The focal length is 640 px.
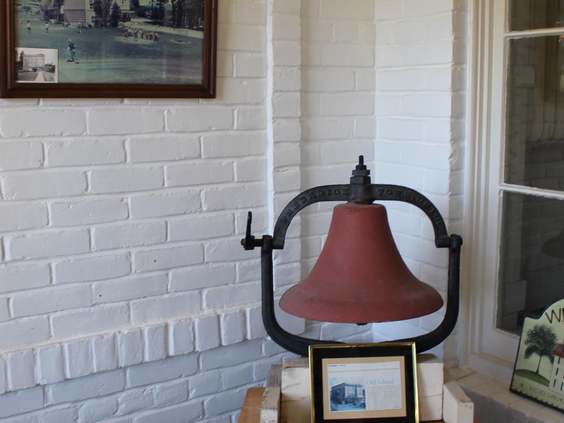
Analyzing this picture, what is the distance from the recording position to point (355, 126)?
2.34m

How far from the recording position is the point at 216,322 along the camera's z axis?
214 cm

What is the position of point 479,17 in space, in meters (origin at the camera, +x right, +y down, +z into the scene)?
(0.65, -0.64, 2.06)

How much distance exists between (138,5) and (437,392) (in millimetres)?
1408

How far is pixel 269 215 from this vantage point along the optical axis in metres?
2.21

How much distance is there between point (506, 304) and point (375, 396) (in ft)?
2.27

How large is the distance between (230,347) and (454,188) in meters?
0.94

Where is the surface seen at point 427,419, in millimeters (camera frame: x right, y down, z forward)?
(395, 562, 1715)

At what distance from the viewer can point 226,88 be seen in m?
2.10

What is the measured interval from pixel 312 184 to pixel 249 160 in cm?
26

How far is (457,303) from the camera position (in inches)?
70.7

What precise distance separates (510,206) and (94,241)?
1333 millimetres

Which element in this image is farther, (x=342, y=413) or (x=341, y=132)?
(x=341, y=132)

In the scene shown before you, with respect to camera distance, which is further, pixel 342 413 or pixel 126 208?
pixel 126 208

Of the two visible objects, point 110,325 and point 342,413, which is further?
point 110,325

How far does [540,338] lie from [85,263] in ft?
4.57

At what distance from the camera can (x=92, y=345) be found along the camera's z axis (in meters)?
1.98

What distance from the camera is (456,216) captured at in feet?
6.96

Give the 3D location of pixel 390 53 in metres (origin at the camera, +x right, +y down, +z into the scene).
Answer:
(0.39, -0.58, 2.28)

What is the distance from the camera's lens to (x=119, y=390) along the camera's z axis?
208cm

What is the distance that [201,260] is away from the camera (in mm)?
2132
